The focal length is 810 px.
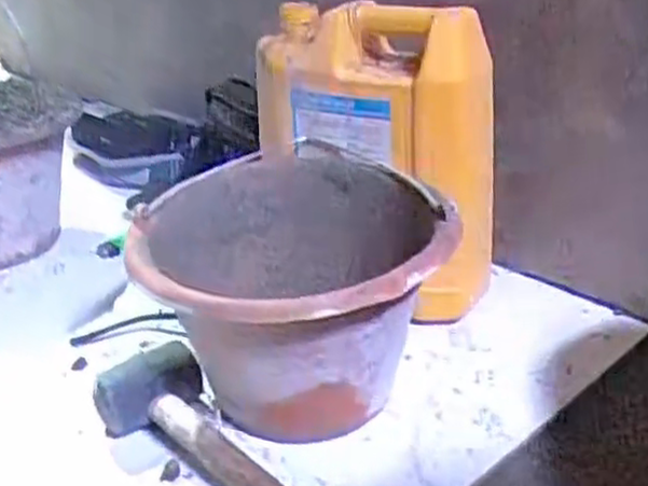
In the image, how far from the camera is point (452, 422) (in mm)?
668

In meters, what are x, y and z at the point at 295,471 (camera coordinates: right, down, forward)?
(-0.021, 0.174, 0.617)

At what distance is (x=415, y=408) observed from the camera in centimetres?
68.6

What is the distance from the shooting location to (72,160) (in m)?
1.198

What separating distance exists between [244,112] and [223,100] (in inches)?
2.22

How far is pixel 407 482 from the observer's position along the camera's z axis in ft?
1.999

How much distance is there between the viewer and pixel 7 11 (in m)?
1.852

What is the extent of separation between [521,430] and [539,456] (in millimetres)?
28

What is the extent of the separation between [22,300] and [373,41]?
0.465 m

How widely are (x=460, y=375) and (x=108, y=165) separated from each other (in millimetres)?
635

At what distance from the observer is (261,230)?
749 millimetres

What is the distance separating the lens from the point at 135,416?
64.5 cm

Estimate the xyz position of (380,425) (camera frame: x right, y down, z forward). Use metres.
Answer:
(0.046, 0.148, 0.659)

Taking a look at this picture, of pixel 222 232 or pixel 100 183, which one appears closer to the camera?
pixel 222 232

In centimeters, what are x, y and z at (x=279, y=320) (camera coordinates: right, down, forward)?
(-2.9, 5.1, 53.0)

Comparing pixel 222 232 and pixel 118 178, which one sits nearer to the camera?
pixel 222 232

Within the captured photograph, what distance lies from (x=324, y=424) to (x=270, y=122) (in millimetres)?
318

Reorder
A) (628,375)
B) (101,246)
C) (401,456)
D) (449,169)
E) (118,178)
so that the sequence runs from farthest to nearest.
(118,178) > (101,246) > (449,169) > (628,375) > (401,456)

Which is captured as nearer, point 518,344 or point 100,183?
point 518,344

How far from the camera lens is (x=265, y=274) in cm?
75.3

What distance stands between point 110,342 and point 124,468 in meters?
0.176

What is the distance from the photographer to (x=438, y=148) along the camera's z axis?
0.772m

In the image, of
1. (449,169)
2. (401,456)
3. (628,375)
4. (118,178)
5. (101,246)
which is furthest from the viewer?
(118,178)
